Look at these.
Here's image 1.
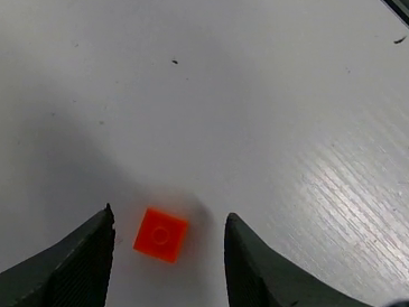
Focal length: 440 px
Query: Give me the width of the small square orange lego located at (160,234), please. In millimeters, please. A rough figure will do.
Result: 17 mm
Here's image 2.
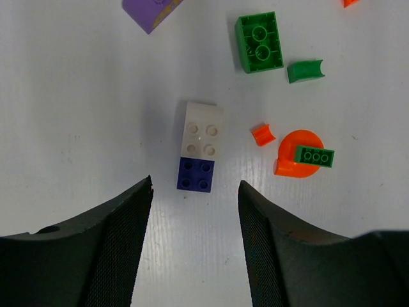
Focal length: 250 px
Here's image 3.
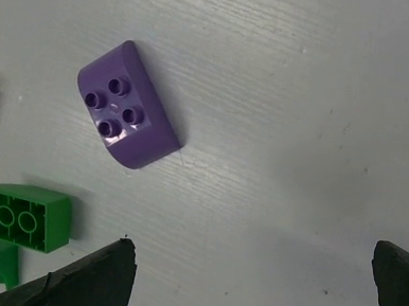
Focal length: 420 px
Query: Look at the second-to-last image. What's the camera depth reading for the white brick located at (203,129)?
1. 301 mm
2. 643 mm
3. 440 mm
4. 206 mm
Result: 4. 206 mm
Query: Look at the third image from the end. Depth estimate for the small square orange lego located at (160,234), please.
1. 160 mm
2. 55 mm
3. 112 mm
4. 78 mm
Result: 1. 160 mm
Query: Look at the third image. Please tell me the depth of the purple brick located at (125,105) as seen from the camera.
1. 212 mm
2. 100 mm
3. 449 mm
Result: 1. 212 mm
